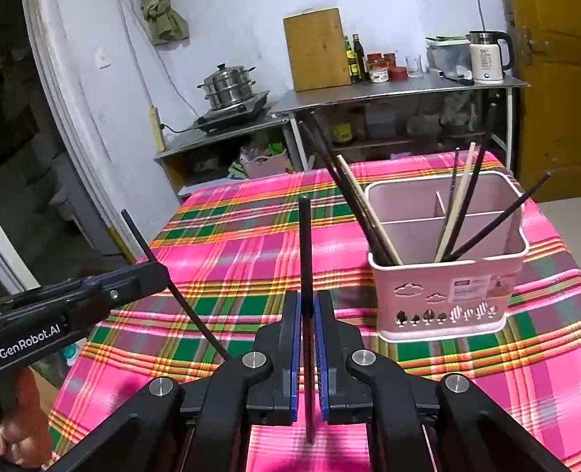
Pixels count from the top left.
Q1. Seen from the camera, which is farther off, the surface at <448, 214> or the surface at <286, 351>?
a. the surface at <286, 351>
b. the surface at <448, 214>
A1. b

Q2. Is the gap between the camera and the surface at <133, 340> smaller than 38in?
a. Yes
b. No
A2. a

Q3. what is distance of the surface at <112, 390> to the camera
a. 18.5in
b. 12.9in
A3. b

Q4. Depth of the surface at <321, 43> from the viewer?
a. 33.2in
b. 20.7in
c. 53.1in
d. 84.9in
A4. c

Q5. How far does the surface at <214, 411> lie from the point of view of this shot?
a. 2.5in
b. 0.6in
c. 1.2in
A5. a

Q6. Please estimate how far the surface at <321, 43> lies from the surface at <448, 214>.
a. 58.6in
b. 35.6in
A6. a

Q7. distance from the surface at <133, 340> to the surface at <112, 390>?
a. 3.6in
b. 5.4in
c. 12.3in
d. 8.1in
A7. a

